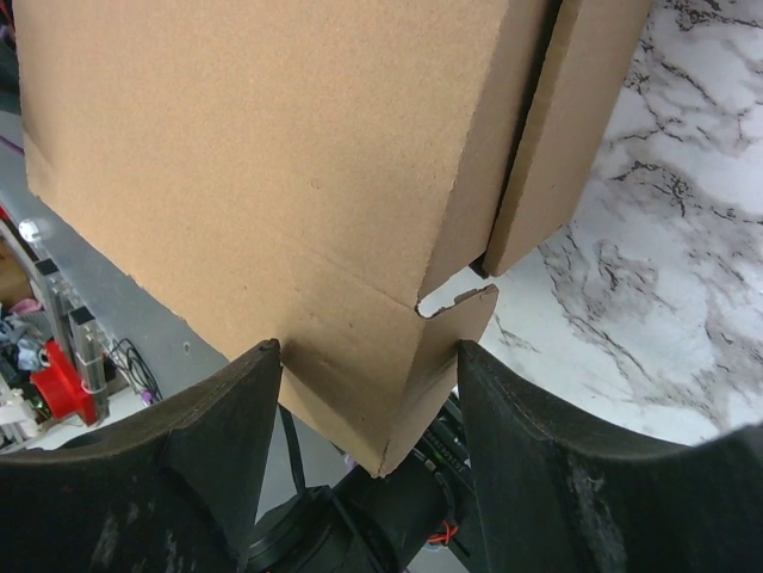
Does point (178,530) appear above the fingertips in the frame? No.
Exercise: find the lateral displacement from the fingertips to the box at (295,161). Left by 1.7cm.
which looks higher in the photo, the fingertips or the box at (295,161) The box at (295,161).
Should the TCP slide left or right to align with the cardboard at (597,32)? Right.
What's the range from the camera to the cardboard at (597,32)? 11.0cm.
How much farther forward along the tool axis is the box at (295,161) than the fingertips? 2.2cm.
